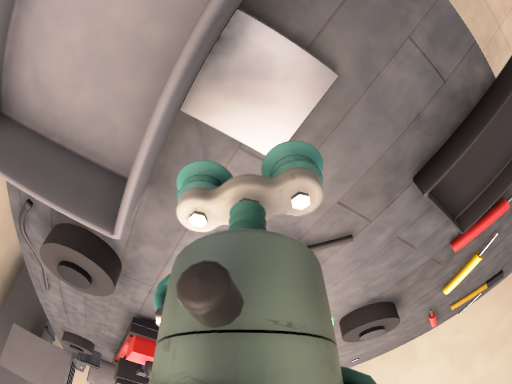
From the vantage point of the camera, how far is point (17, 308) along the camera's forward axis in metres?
1.311

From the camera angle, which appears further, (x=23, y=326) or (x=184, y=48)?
(x=23, y=326)

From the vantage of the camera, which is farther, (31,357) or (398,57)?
(31,357)

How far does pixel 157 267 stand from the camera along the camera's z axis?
1.429 ft

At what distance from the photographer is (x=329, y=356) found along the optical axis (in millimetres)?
47

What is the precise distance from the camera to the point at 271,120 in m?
0.254

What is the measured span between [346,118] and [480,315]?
271.4cm

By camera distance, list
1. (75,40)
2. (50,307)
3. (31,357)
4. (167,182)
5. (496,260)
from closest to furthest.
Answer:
(75,40)
(167,182)
(496,260)
(50,307)
(31,357)

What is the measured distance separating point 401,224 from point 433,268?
0.241 m

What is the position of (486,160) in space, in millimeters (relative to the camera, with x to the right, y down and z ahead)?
(380, -52, 290)

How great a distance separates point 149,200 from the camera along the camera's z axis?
0.335m

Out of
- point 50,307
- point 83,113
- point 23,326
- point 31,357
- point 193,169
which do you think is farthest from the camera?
point 23,326

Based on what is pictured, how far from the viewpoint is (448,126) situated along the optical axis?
0.871 feet

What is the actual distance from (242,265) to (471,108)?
37.9 centimetres

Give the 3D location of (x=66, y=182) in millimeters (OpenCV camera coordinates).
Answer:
(-221, -11, 236)

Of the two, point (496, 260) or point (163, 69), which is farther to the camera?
point (496, 260)

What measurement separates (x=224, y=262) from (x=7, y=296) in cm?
291.4

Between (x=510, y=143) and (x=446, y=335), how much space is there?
2602 millimetres

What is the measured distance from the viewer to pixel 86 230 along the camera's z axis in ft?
1.223

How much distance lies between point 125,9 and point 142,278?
0.468 metres

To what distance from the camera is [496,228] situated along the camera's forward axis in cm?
41.0

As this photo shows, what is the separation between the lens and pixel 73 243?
34.1 centimetres

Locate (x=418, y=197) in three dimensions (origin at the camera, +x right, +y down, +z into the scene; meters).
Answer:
(0.256, 0.009, 0.341)
